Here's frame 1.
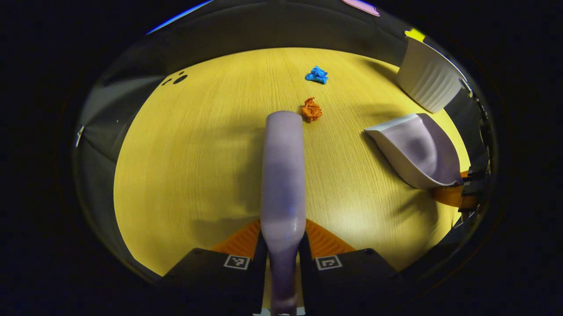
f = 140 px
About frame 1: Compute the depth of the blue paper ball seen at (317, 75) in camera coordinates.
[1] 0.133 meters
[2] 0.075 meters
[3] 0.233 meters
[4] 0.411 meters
[3] 0.233 meters
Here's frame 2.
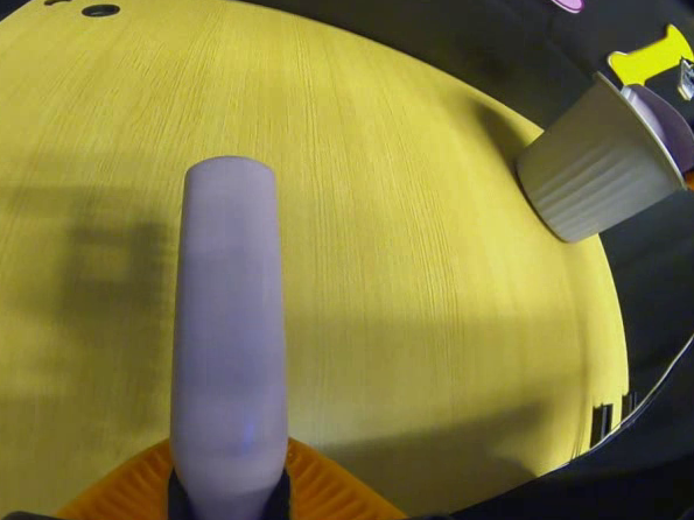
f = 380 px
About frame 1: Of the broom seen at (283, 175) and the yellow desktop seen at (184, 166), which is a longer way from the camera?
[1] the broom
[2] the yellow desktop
[2] the yellow desktop
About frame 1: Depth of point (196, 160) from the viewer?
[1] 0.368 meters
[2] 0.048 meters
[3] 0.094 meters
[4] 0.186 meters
[4] 0.186 meters
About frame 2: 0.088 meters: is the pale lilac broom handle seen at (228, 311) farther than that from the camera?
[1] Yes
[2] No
[1] Yes
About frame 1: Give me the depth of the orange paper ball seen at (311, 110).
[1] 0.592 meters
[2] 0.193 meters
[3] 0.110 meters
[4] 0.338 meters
[2] 0.193 meters
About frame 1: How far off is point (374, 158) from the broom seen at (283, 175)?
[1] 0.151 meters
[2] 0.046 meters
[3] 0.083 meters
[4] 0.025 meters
[1] 0.151 meters
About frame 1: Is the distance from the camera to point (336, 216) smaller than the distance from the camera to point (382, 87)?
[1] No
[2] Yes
[2] Yes
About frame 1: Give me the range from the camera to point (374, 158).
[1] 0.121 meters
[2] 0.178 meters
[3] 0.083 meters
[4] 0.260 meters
[2] 0.178 meters
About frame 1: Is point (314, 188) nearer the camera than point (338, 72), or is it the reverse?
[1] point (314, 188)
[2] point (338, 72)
[1] point (314, 188)
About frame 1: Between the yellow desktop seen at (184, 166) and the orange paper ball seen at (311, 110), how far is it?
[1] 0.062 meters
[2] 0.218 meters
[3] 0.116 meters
[2] 0.218 meters
